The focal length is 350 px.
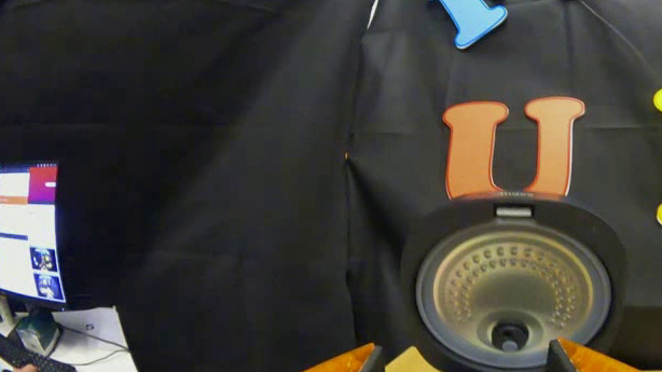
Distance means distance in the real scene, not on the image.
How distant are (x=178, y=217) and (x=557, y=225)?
747 mm

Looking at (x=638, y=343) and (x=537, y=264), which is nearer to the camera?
(x=537, y=264)

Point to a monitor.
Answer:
[10, 231]

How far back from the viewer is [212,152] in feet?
2.53

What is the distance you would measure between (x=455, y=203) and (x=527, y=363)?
0.22 m

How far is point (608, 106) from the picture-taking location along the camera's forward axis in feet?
1.51

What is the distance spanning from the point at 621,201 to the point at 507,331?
378 mm

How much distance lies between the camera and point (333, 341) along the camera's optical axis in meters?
0.85

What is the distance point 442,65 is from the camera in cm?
76.7

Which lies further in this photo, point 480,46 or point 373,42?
point 373,42

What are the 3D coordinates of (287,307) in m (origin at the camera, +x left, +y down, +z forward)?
(0.131, 0.336, 0.818)

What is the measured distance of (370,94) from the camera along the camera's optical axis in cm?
87.4

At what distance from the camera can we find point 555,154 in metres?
0.54

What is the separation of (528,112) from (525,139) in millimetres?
67

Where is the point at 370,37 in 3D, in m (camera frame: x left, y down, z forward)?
(-0.078, -0.488, 0.914)

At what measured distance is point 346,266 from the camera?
34.69 inches

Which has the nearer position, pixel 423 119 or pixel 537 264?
pixel 537 264

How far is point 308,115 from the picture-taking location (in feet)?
2.82
